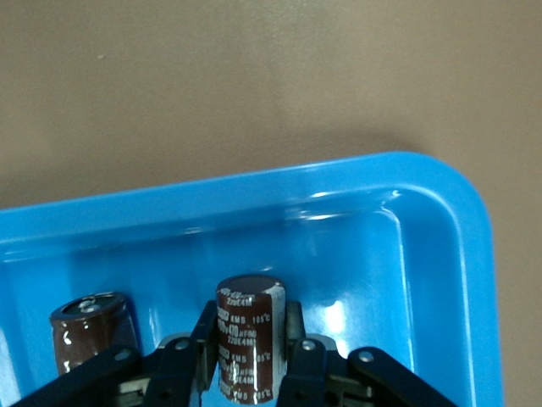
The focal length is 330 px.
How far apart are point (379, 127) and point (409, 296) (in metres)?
0.08

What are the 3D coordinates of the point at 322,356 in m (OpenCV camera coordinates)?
(0.017, 0.051, 0.112)

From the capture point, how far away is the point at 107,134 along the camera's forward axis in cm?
15.2

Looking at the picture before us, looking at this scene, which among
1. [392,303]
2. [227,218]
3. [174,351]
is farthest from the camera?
[392,303]

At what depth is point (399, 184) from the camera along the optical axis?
4.81 inches

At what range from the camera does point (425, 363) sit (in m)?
0.15

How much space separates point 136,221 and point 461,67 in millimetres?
154

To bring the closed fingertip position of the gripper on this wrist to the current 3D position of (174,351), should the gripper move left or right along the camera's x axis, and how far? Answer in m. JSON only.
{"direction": "left", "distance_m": 0.025}

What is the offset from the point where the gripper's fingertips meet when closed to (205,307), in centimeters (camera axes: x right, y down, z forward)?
(-2.2, -1.5, -0.9)

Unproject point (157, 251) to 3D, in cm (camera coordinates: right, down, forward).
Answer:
(-5.6, 2.1, 15.6)

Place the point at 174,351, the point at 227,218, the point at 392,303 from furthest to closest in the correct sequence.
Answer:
the point at 392,303
the point at 227,218
the point at 174,351

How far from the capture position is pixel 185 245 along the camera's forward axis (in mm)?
156

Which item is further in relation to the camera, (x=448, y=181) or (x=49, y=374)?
(x=49, y=374)

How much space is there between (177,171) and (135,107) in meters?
0.04

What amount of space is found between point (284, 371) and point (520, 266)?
0.12 metres

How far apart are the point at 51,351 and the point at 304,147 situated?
6.33 inches

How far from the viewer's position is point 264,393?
0.439 feet

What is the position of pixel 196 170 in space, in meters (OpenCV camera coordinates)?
(-0.036, -0.017, 0.153)

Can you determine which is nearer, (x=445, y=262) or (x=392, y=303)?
(x=445, y=262)

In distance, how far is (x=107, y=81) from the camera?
0.15 meters

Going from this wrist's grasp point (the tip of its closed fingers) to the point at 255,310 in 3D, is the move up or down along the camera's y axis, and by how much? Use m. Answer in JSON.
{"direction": "up", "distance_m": 0.021}

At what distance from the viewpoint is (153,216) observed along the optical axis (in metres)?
0.12

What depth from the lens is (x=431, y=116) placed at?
14.9cm

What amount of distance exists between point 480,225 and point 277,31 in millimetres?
116

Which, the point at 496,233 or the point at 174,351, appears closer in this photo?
the point at 174,351

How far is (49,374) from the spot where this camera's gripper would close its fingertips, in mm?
105

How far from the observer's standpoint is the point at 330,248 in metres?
0.15
